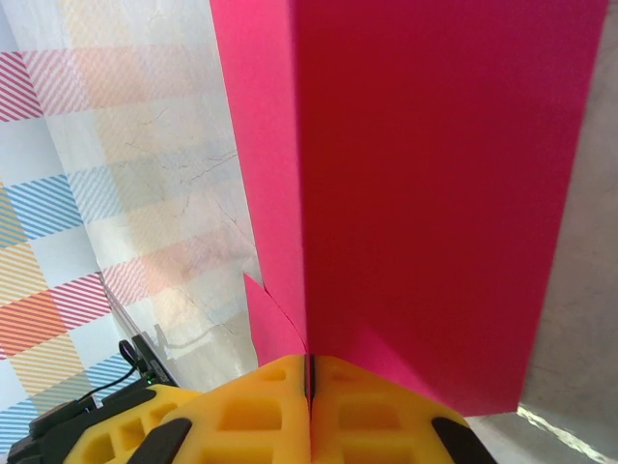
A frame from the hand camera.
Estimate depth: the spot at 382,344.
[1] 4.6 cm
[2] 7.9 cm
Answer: [2]
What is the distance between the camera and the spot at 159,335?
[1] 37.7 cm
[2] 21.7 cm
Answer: [1]
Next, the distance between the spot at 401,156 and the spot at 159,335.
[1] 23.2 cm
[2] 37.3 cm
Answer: [2]
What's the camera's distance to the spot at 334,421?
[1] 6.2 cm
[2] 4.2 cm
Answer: [1]
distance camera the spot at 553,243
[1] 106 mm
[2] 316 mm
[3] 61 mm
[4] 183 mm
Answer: [3]
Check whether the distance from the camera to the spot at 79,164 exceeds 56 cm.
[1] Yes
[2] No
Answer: [2]
